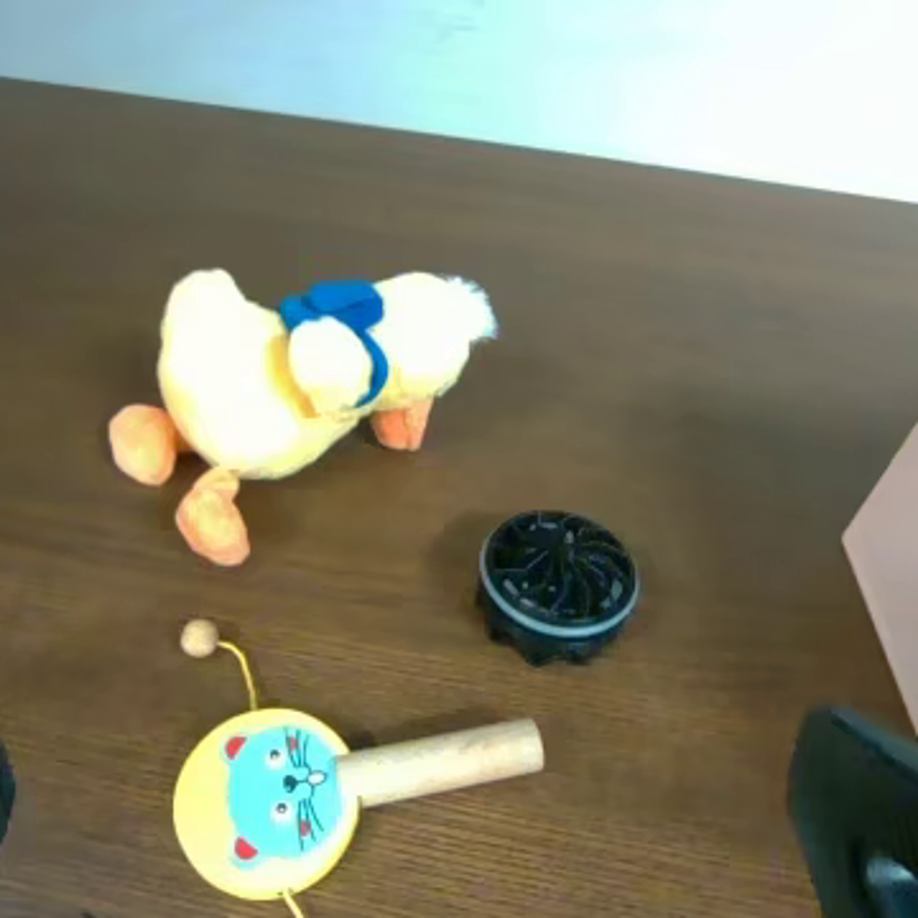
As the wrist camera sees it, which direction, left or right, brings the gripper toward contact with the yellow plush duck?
Left

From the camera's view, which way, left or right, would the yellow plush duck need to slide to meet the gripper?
Right

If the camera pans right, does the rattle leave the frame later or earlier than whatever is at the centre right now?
Earlier

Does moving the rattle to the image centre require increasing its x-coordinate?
Yes

